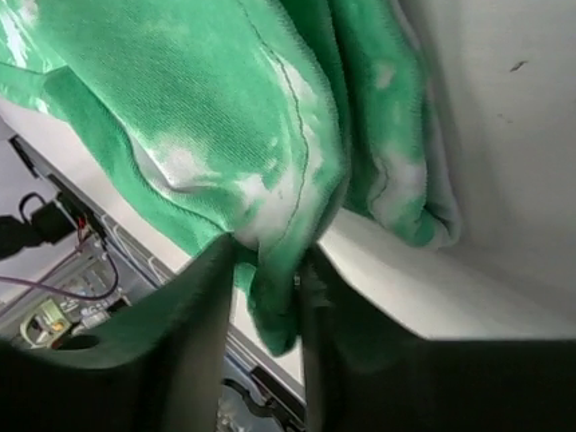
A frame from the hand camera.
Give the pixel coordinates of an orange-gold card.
I don't see the orange-gold card anywhere in the frame.
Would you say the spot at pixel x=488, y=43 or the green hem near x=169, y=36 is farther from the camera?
The green hem near x=169, y=36
